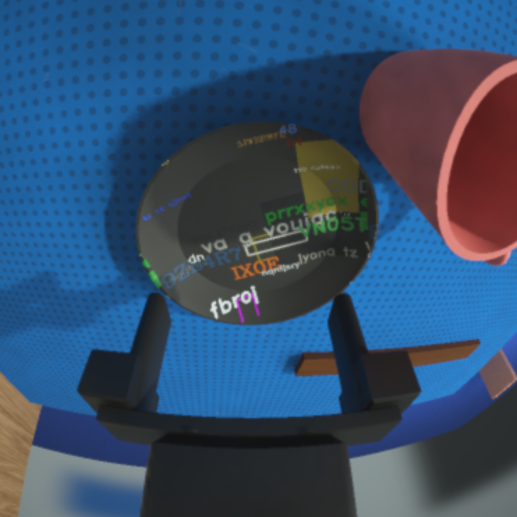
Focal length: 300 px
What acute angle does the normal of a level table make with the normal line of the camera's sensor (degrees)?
40

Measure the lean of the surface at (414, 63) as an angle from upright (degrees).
5

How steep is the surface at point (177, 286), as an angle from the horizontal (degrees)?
33

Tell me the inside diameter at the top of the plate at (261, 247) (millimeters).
139

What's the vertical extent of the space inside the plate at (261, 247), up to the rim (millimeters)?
13

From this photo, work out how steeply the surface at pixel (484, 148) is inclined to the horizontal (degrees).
85

